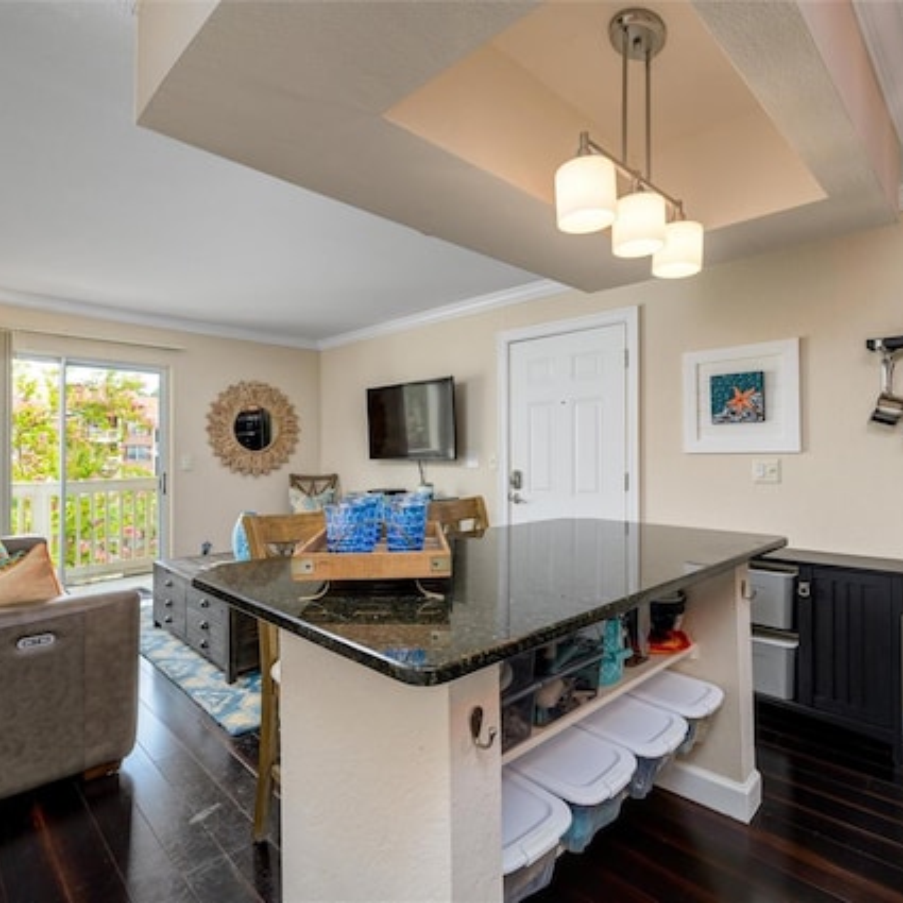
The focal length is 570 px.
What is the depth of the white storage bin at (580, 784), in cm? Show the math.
Edges: (556, 735), (612, 820)
True size ≈ 23.6 cm
Size in the image = √((612 − 556)² + (820 − 735)²) = 102 px
Depth = focal length × true size / size in the image = 570 × 23.6 / 102 = 131.9 cm
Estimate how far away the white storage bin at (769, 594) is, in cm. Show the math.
Edges: (772, 567), (772, 630)
True size ≈ 26.9 cm
Size in the image = 630 − 567 = 63 px
Depth = focal length × true size / size in the image = 570 × 26.9 / 63 = 243.4 cm
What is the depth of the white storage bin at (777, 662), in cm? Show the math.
Edges: (774, 634), (774, 699)
True size ≈ 27.5 cm
Size in the image = 699 − 634 = 65 px
Depth = focal length × true size / size in the image = 570 × 27.5 / 65 = 241.2 cm
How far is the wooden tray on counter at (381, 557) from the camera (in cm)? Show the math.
Edges: (291, 555), (451, 550)
True size ≈ 32.7 cm
Size in the image = √((451 − 291)² + (555 − 550)²) = 160 px
Depth = focal length × true size / size in the image = 570 × 32.7 / 160 = 116.5 cm
